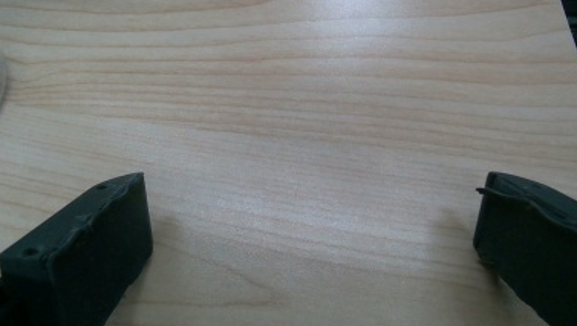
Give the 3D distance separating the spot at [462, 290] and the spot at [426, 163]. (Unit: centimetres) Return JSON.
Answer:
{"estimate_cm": 4.0}
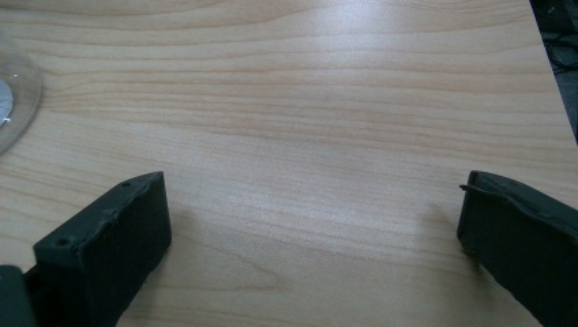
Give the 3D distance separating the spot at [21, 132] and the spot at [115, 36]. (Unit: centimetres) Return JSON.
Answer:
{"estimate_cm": 6.0}
